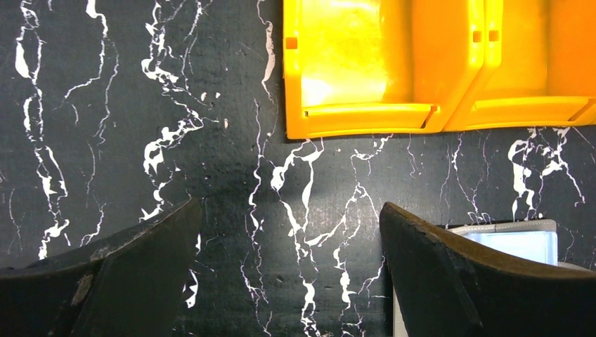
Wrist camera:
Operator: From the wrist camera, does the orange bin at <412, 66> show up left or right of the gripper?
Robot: right
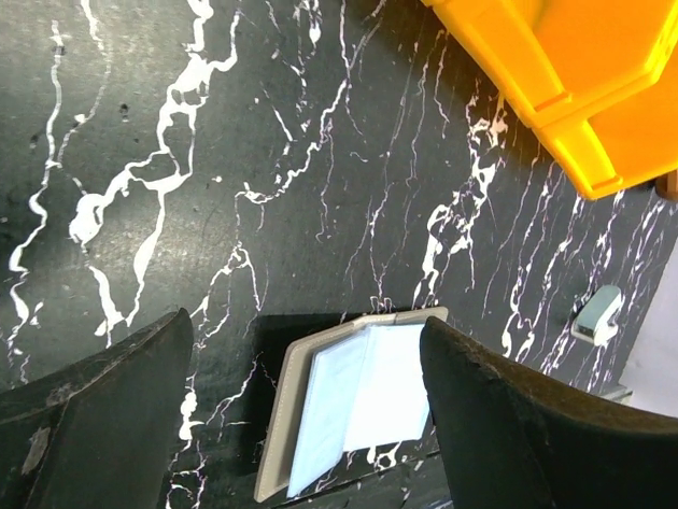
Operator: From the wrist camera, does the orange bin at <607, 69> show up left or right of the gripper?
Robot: right
